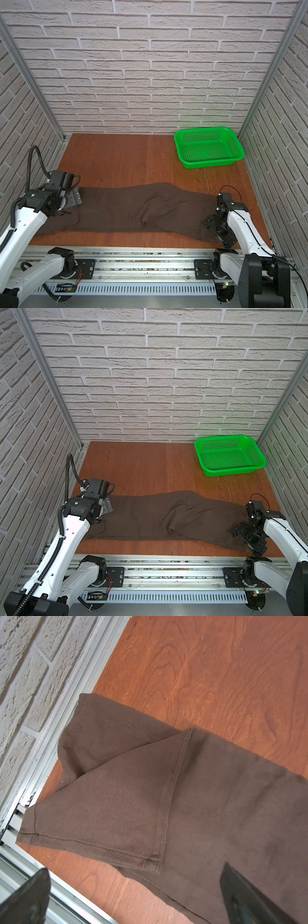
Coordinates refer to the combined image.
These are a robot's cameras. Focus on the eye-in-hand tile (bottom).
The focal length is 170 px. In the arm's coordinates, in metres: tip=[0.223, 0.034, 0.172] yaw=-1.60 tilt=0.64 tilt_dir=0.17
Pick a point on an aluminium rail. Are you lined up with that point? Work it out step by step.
Aluminium rail: pixel (65, 704)
Spot straight below the gripper: (151, 830)
Gap right in the image ≈ -0.173 m
Gap up in the image ≈ 0.225 m
Image right, in the arm's axes = (cos(yaw), sin(yaw)) = (cos(-1.60), sin(-1.60)) = (-0.029, -1.000)
Image up, in the arm's axes = (-sin(yaw), cos(yaw)) = (1.000, -0.029)
Move = gap right × image right + gap up × image up = -0.173 × (-0.029, -1.000) + 0.225 × (1.000, -0.029) = (0.230, 0.166) m
New position = tip + move = (0.223, 0.034) + (0.230, 0.166) = (0.453, 0.200) m
Distance to move = √(0.230² + 0.166²) = 0.284 m
Lined up (within 0.02 m)? 0.284 ≥ 0.02, so no
